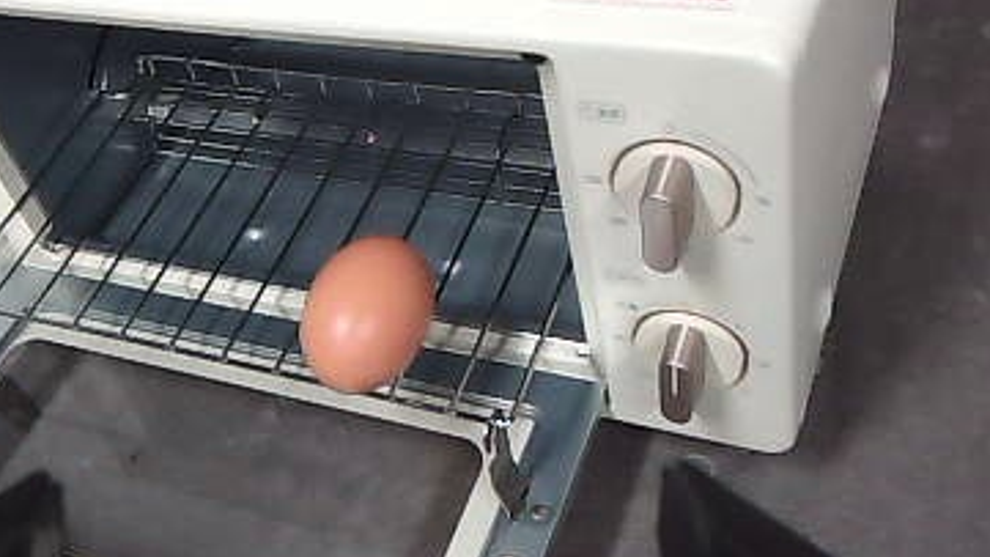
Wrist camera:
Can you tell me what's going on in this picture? A brown egg rests on the wire rack of a white toaster oven whose door is open, with two control knobs on the right side of its front.
How broad is the reddish-brown egg at (371, 311)? ~4.3 cm
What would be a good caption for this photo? A lone egg waits at the edge of an open toaster oven.
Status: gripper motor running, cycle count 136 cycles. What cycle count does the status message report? The status message reports 136 cycles.
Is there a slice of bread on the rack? No, there is no bread on the rack.
